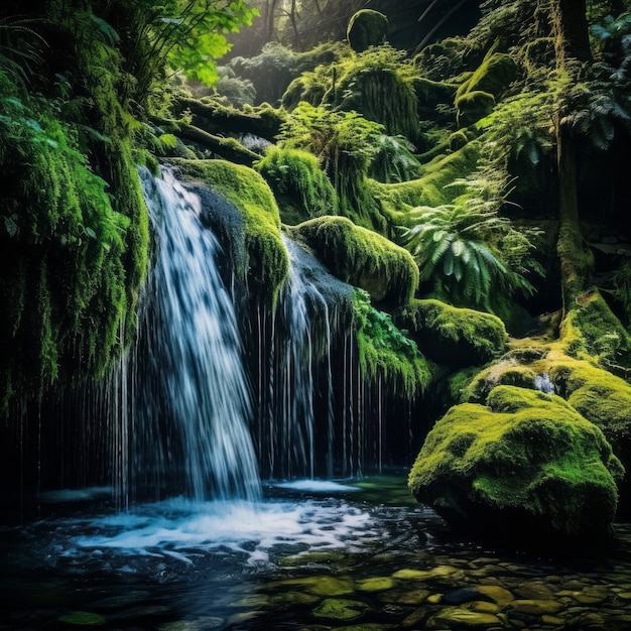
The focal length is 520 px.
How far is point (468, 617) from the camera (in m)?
2.750
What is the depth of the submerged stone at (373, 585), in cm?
326.0
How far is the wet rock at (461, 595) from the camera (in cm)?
303.5
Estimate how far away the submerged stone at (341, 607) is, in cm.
286.7
